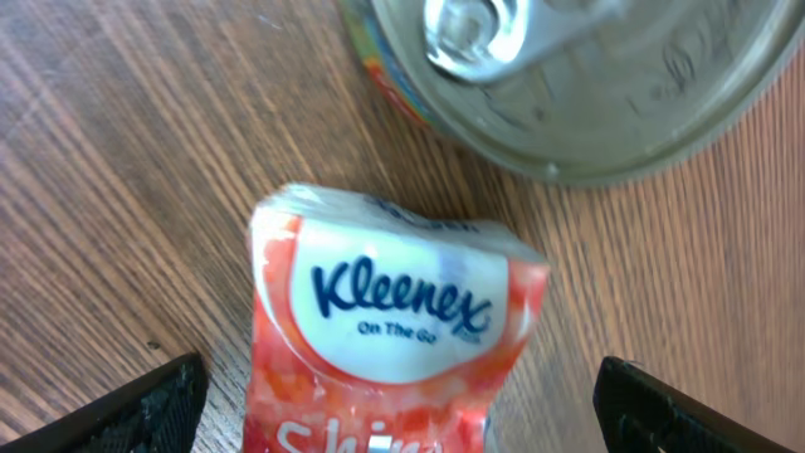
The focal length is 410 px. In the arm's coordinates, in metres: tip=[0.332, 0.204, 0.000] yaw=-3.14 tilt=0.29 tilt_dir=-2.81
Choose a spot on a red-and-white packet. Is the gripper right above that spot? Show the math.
Red-and-white packet: at (398, 295)
Going straight down, the gripper lands at: (397, 374)
Gap right in the image ≈ -0.005 m
Gap up in the image ≈ 0.032 m
Image right, in the arm's axes = (cos(yaw), sin(yaw)) = (cos(-3.14), sin(-3.14)) = (-1.000, -0.002)
Image up, in the arm's axes = (-sin(yaw), cos(yaw)) = (0.002, -1.000)
Move = gap right * image right + gap up * image up = -0.005 * (-1.000, -0.002) + 0.032 * (0.002, -1.000) = (0.005, -0.032) m
New position = tip + move = (0.332, 0.204) + (0.005, -0.032) = (0.337, 0.172) m
Distance to move = sqrt(0.005^2 + (-0.032)^2) = 0.032 m
Lined up (within 0.02 m)? 0.032 >= 0.02, so no
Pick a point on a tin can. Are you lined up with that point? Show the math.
Tin can: at (585, 113)
Going straight down, the gripper lands at: (397, 374)
Gap right in the image ≈ 0.025 m
Gap up in the image ≈ 0.060 m
Image right, in the arm's axes = (cos(yaw), sin(yaw)) = (cos(-3.14), sin(-3.14)) = (-1.000, -0.002)
Image up, in the arm's axes = (-sin(yaw), cos(yaw)) = (0.002, -1.000)
Move = gap right * image right + gap up * image up = 0.025 * (-1.000, -0.002) + 0.060 * (0.002, -1.000) = (-0.025, -0.060) m
New position = tip + move = (0.332, 0.204) + (-0.025, -0.060) = (0.307, 0.144) m
Distance to move = sqrt((-0.025)^2 + (-0.060)^2) = 0.065 m
Lined up (within 0.02 m)? 0.065 >= 0.02, so no
